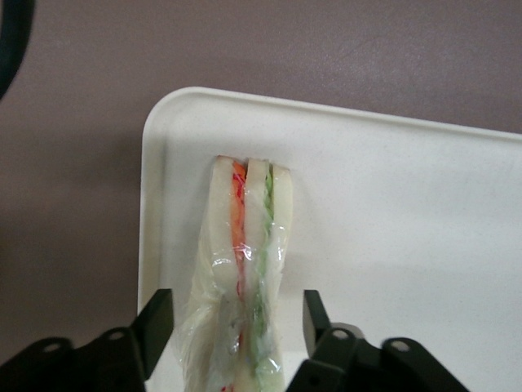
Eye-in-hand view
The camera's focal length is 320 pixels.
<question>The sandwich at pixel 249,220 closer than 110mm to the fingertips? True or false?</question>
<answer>true</answer>
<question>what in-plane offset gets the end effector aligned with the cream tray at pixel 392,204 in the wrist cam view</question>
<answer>right: 99mm and up: 41mm</answer>
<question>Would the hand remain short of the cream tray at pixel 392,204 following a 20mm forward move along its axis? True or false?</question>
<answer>true</answer>
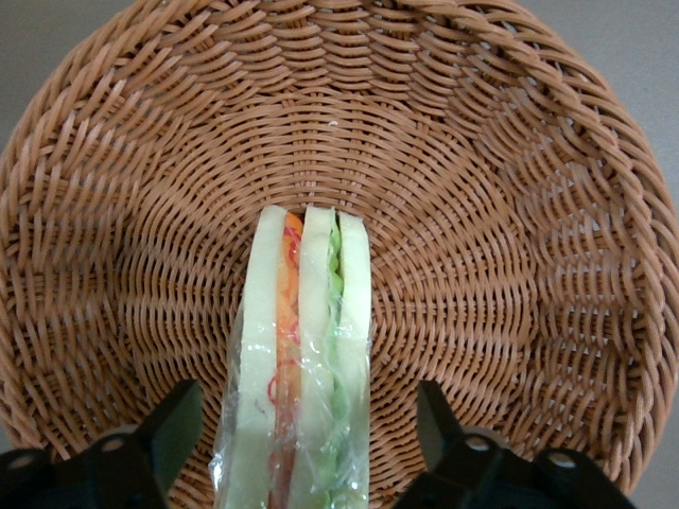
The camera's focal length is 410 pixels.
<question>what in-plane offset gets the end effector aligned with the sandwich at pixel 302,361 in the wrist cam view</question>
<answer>left: 2mm and up: 20mm</answer>
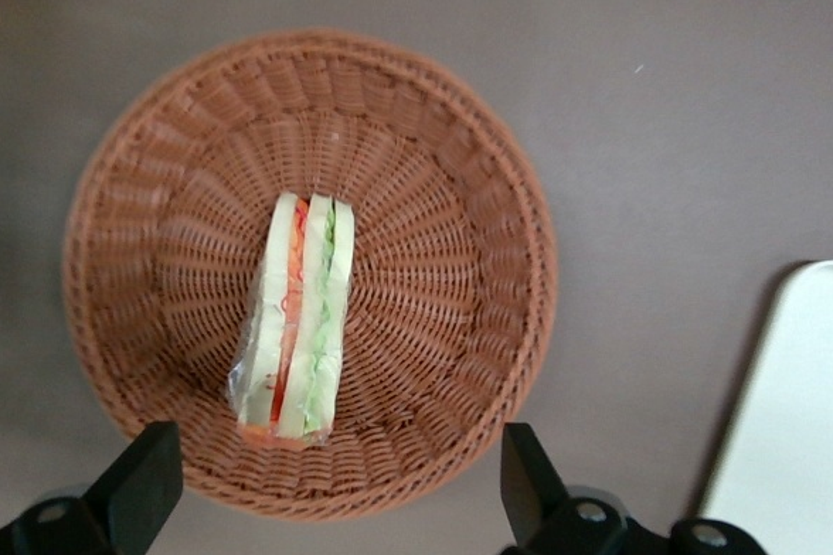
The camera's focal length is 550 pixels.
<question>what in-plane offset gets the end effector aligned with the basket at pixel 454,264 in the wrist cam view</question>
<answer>right: 58mm and up: 13mm</answer>
